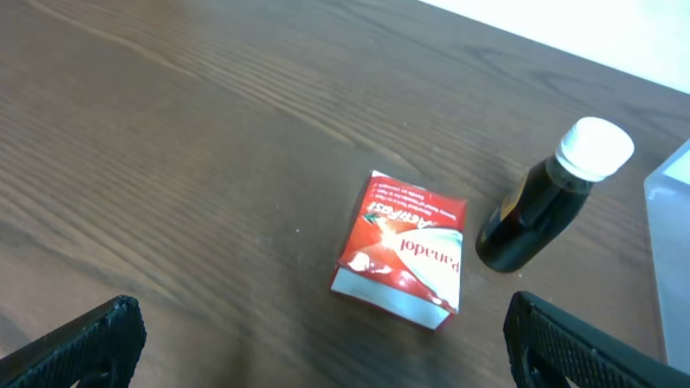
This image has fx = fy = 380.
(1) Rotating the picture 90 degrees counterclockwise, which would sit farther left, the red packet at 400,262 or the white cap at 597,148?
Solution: the white cap
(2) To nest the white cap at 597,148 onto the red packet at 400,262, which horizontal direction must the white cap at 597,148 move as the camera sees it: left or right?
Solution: left
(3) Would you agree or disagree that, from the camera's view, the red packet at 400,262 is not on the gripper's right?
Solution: disagree
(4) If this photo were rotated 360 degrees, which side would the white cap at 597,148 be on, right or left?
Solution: right
